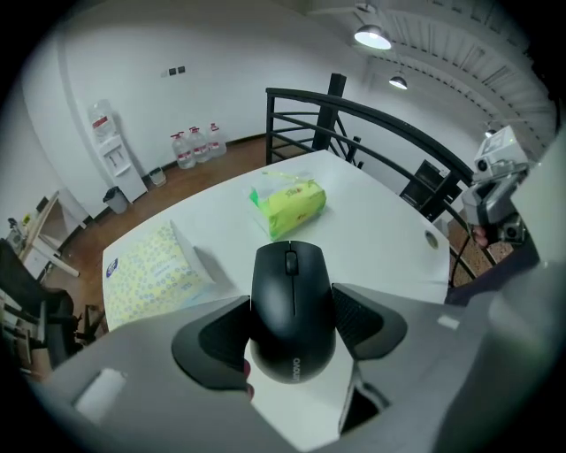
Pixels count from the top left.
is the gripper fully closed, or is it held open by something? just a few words held open by something
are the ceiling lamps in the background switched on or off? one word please on
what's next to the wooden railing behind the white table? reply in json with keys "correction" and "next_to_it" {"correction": "the railing is black and looks like metal, not wood", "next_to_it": "large clear water bottles on the floor"}
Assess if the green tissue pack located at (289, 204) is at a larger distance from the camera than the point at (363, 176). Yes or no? No.
